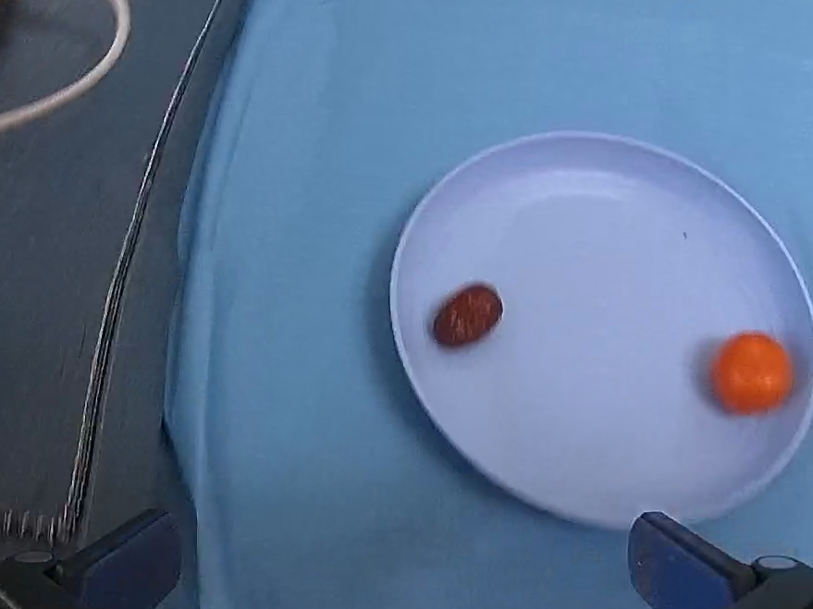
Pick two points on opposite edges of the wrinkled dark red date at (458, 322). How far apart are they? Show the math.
Actual size ≈ 3.4 cm
Endpoints: (435, 340), (497, 294)
Size in pixels = √((497 - 435)² + (340 - 294)²) = 77 px
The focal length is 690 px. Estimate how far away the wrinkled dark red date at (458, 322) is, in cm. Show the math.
Distance from the camera = focal length · actual size / size in pixels = 690 · 3.4 / 77 = 30.5 cm
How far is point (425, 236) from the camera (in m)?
0.311
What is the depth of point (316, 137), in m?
0.359
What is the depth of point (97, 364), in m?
0.244
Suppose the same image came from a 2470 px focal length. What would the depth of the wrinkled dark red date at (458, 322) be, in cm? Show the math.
Distance from the camera = focal length · actual size / size in pixels = 2470 · 3.4 / 77 = 109.1 cm
